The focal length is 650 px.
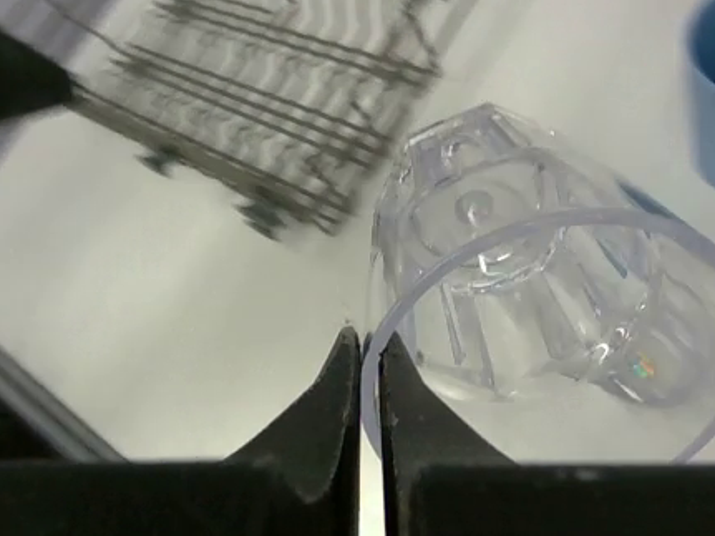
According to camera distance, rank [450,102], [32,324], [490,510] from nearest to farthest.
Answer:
[490,510], [450,102], [32,324]

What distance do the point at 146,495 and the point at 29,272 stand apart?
0.694 metres

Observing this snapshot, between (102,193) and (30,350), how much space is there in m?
0.165

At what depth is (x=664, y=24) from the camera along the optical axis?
0.484m

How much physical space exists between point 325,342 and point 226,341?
0.090 m

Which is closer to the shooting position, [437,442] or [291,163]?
[437,442]

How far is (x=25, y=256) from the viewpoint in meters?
0.663

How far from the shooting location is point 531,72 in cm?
51.4

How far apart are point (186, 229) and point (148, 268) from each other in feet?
0.161

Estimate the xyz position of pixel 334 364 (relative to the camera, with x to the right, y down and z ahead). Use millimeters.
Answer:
(-4, 18, 122)

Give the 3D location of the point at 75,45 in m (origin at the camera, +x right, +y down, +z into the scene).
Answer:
(-0.329, -0.260, 0.759)

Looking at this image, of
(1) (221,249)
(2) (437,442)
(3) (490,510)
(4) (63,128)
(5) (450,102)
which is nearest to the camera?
(3) (490,510)

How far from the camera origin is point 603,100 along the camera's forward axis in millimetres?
481

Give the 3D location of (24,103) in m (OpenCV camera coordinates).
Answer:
(-0.140, -0.069, 0.274)

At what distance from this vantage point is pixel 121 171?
0.652 m

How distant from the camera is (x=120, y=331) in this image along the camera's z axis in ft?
1.903

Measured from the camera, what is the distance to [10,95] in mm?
274

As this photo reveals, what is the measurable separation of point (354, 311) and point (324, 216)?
87 millimetres

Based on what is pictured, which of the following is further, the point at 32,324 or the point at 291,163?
the point at 32,324

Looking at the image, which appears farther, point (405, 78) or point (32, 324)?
point (32, 324)

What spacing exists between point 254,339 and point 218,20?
1.173 feet

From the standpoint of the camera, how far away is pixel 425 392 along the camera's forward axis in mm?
105

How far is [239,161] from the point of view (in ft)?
1.950
